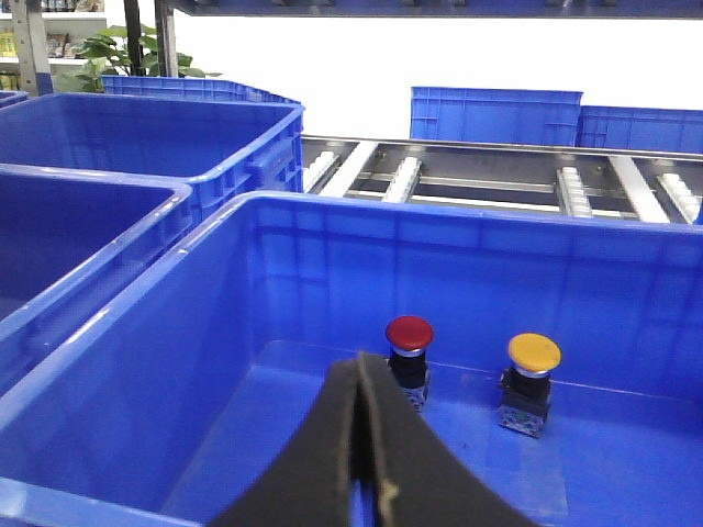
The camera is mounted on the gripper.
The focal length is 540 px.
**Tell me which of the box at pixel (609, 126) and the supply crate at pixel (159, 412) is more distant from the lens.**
box

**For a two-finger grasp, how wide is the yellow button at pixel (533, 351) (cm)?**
4

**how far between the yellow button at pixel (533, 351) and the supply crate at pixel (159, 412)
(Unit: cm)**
27

